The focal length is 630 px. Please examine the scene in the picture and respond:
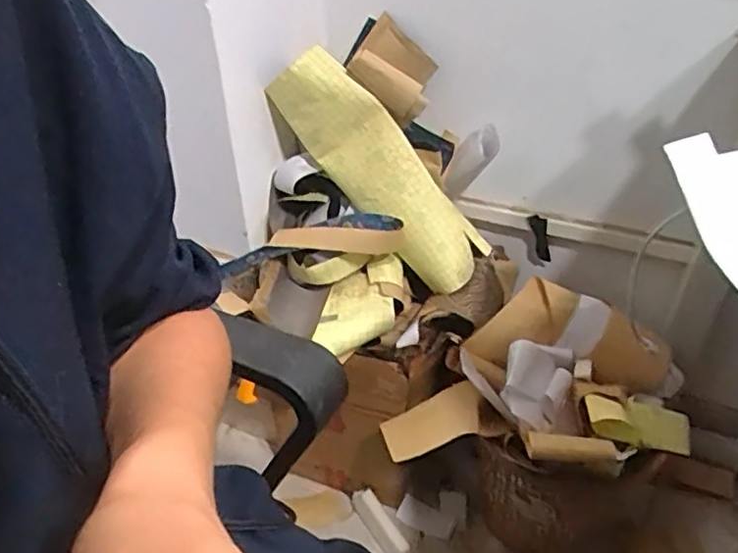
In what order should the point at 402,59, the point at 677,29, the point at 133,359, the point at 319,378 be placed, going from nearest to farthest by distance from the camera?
the point at 133,359, the point at 319,378, the point at 677,29, the point at 402,59

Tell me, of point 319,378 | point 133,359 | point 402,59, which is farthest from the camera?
point 402,59

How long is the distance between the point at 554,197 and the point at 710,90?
11.24 inches

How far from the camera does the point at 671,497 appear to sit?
101.9 cm

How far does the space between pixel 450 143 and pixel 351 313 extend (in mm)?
291

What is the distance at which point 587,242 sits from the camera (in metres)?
0.949

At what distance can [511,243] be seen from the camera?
1011mm

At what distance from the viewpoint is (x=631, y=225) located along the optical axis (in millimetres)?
896

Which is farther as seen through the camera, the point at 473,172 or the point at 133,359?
the point at 473,172

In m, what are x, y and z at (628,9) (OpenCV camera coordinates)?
(0.314, -0.324, 0.748)

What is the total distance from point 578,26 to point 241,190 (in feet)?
1.634

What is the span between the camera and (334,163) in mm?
831

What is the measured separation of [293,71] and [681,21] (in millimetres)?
473

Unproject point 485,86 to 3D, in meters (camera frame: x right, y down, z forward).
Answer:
(0.189, -0.308, 1.005)

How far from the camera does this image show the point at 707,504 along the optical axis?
3.343 ft

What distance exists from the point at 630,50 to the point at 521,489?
61.2 centimetres

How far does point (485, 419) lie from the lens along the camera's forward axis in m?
0.800

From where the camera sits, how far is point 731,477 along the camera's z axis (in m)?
1.023

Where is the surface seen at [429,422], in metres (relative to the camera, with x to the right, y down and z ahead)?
(0.080, 0.193, 0.840)

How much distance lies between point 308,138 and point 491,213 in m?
0.336

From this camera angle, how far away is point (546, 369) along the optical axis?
784 mm

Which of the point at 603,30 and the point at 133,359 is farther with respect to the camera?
the point at 603,30

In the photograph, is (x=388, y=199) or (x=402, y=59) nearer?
(x=388, y=199)
